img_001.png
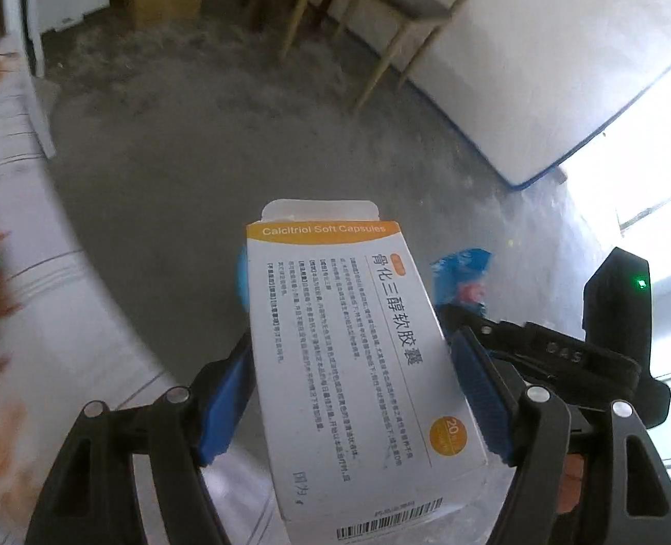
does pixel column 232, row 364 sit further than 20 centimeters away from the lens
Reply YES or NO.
NO
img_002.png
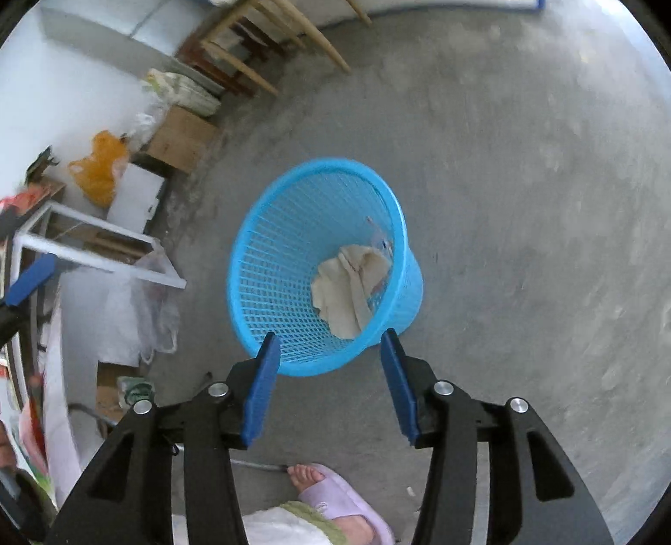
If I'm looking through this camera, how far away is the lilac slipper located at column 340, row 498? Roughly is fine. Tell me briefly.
The lilac slipper located at column 340, row 498 sits about 35 centimeters away.
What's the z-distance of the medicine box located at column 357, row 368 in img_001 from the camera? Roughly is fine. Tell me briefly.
The depth is 10 centimeters.
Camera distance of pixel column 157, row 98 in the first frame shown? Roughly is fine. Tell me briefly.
It's 71 centimeters away.
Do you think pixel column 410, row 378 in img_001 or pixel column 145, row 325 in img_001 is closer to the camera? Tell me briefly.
Pixel column 410, row 378 in img_001 is the nearer one.
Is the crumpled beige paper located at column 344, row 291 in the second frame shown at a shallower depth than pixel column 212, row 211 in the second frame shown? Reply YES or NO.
YES
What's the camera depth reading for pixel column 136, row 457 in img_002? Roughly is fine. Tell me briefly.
It's about 4 centimeters away.
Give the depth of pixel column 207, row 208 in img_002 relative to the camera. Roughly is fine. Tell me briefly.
About 91 centimeters from the camera.
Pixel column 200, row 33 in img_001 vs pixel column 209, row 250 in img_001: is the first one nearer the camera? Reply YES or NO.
NO
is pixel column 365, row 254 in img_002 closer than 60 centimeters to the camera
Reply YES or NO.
YES
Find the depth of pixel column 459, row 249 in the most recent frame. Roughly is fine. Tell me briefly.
Around 40 centimeters.
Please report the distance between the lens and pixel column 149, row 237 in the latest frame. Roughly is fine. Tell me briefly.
About 115 centimeters.
